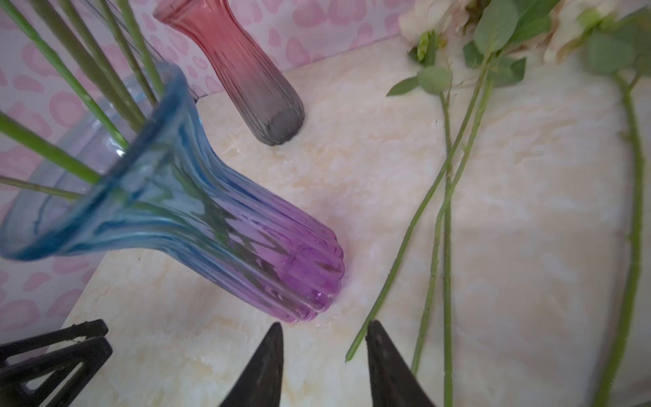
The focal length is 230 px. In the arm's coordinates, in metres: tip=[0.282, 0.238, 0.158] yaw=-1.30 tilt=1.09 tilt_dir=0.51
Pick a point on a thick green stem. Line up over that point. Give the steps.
Thick green stem: pixel (353, 348)
Where the gripper would land: (389, 348)
Offset right in the picture ≈ -0.033 m
Offset up in the picture ≈ 0.001 m
Picture right, in the arm's axes = (cos(yaw), sin(yaw)) = (cos(-1.30), sin(-1.30)) = (0.267, -0.964)
Picture up, in the arm's axes = (-sin(yaw), cos(yaw)) = (0.964, 0.267)
Move = offset right * picture right + offset up * picture up = -0.033 * (0.267, -0.964) + 0.001 * (0.964, 0.267) = (-0.008, 0.032) m
Goal = tip + move = (0.282, 0.238) + (-0.008, 0.032) = (0.274, 0.270) m
Length of the move = sqrt((-0.008)^2 + 0.032^2) = 0.033 m
Lined up already (within 0.02 m)? 0.033 >= 0.02, so no
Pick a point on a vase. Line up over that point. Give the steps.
Vase: pixel (168, 201)
Where the gripper would land: (389, 348)
Offset right in the picture ≈ -0.054 m
Offset up in the picture ≈ 0.050 m
Picture right, in the arm's axes = (cos(yaw), sin(yaw)) = (cos(-1.30), sin(-1.30)) = (0.267, -0.964)
Picture up, in the arm's axes = (-sin(yaw), cos(yaw)) = (0.964, 0.267)
Move = offset right * picture right + offset up * picture up = -0.054 * (0.267, -0.964) + 0.050 * (0.964, 0.267) = (0.034, 0.065) m
Goal = tip + move = (0.282, 0.238) + (0.034, 0.065) = (0.316, 0.303) m
Length of the move = sqrt(0.034^2 + 0.065^2) = 0.073 m
Lined up already (within 0.02 m)? 0.073 >= 0.02, so no
